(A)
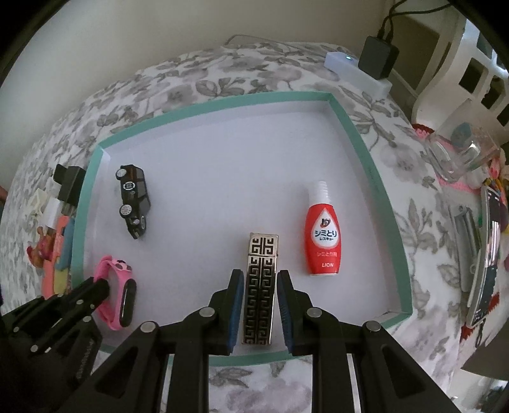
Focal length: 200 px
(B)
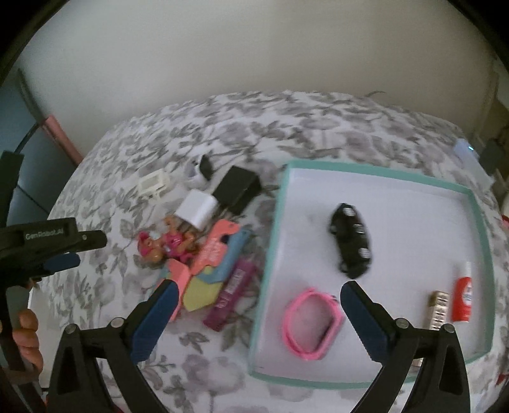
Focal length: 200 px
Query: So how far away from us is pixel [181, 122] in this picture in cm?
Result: 41.4cm
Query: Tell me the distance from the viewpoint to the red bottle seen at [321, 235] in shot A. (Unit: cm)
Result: 13.2cm
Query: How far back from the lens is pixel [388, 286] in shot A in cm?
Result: 13.3cm
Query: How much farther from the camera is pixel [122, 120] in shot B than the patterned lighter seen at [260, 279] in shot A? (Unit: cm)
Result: 47.8cm
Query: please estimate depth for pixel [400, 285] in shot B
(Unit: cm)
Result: 15.5cm
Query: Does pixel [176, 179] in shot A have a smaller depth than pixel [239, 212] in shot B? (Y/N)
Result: Y
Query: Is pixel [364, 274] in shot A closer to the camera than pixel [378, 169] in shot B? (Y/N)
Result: Y
